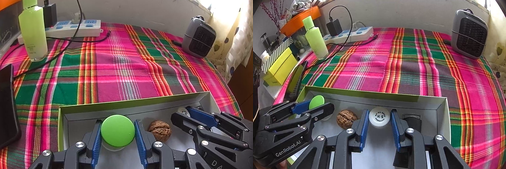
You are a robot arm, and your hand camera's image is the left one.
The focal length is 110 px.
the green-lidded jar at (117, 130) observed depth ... 10.1 centimetres
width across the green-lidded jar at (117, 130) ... 3.2 centimetres
